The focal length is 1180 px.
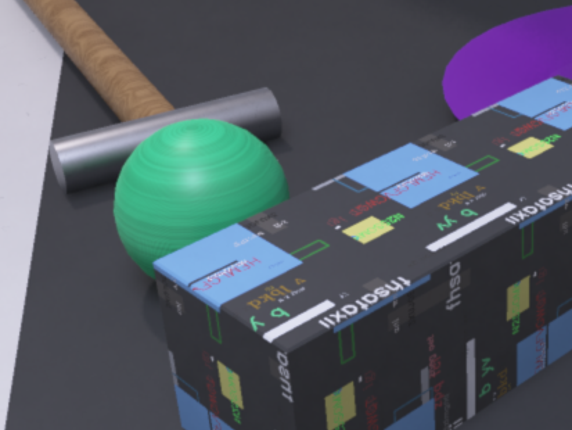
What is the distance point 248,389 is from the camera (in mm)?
364

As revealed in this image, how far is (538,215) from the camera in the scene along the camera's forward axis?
0.39 metres

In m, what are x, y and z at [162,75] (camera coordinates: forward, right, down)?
(0.694, -0.071, -0.081)

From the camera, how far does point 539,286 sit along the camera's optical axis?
1.328ft

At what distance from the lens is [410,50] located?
2.291 ft

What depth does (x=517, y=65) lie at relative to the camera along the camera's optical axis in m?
0.64

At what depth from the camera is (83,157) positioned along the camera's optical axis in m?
0.56

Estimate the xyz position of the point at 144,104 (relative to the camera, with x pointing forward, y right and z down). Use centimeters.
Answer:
(60.0, -7.0, -5.5)

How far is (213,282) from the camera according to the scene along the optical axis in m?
0.37

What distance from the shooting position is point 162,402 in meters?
0.43

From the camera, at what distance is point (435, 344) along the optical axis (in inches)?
14.89
